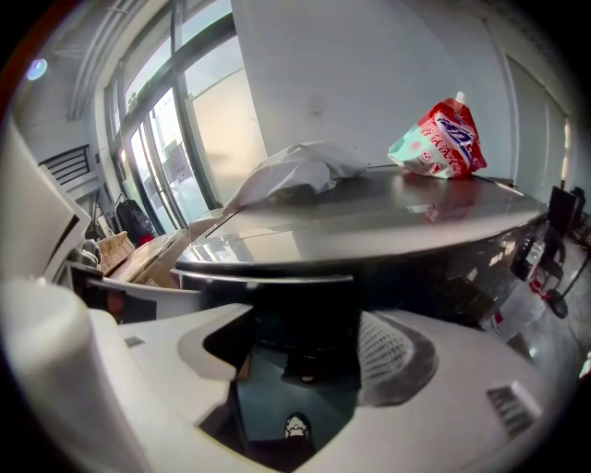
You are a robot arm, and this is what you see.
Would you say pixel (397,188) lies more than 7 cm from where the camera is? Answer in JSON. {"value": true}
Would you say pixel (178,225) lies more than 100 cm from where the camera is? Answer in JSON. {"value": true}
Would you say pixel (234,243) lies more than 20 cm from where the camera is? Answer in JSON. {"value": false}
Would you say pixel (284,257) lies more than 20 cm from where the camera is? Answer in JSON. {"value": false}
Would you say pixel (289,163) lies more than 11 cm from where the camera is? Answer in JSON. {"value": true}
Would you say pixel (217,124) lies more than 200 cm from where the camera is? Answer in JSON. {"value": false}
